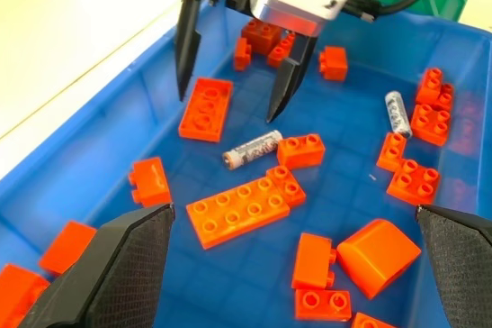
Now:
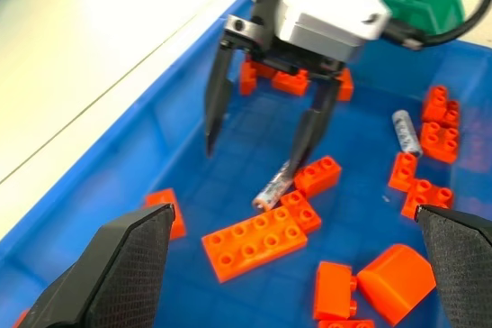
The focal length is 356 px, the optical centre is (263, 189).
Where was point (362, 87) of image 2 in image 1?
[357, 67]
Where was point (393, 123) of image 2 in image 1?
[386, 104]
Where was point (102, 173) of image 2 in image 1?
[89, 136]
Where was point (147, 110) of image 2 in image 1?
[138, 78]
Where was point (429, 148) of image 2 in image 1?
[419, 129]
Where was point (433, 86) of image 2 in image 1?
[429, 69]
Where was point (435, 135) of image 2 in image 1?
[426, 117]
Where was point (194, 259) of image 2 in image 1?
[178, 226]
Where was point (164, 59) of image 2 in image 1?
[160, 31]
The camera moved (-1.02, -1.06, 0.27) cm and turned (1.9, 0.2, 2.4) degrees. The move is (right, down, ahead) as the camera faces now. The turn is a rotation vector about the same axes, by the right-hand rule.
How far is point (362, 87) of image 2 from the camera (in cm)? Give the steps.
In image 1: (357, 67)
Lens distortion: small
With the camera's turn undone = (357, 67) rotated by (-1.9, -0.2, -2.4) degrees = (350, 76)
Parallax in x = 350 − 362 = -12 px
Pixels from centre = 350 − 263 = 87 px
Depth = (focal length × move right − pixels from centre × move ahead) / parallax = (356 × (-1.02) − 87 × 0.27) / (-12) = (-363.12 − 23.49) / (-12) = -386.61 / (-12) = 32.2 cm
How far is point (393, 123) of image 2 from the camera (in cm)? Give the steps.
In image 1: (386, 104)
Lens distortion: small
With the camera's turn undone = (386, 104) rotated by (-1.9, -0.2, -2.4) degrees = (380, 111)
Parallax in x = 380 − 393 = -13 px
Pixels from centre = 380 − 263 = 117 px
Depth = (focal length × move right − pixels from centre × move ahead) / parallax = (356 × (-1.02) − 117 × 0.27) / (-13) = (-363.12 − 31.59) / (-13) = -394.71 / (-13) = 30.4 cm
